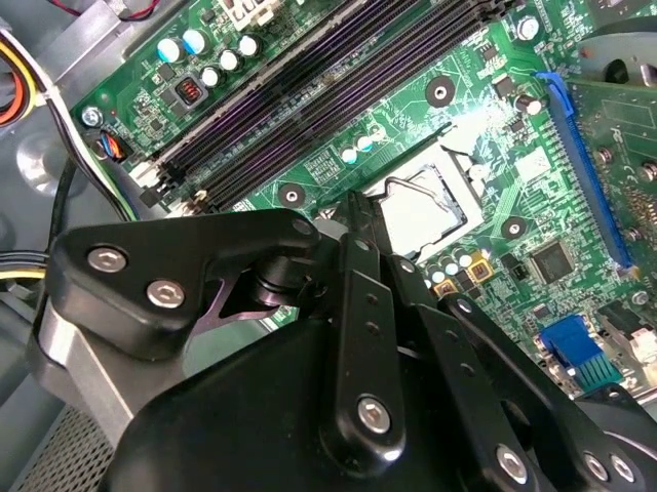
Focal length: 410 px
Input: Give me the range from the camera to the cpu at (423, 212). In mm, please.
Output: 184 millimetres.
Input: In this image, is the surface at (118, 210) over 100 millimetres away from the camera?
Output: Yes.
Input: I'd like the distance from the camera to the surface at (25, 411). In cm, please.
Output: 19.5 centimetres.
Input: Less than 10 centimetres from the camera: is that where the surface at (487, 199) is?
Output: No.
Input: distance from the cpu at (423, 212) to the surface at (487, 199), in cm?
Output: 3.2 centimetres.
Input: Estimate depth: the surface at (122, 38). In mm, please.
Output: 159 millimetres.
